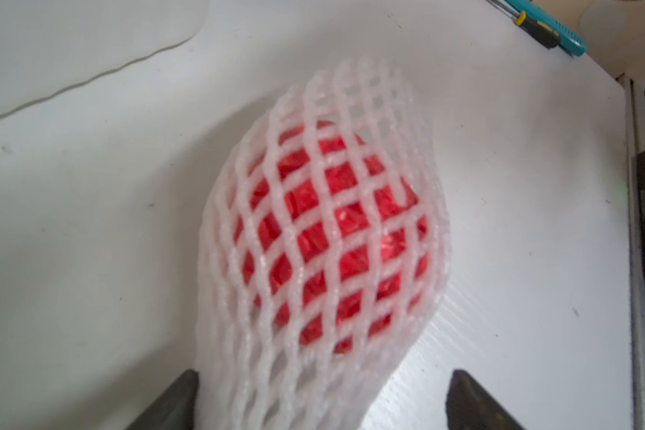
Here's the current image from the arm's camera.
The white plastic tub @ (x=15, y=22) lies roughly 14.5 cm from the fingertips.
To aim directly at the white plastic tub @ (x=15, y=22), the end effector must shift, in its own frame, up.
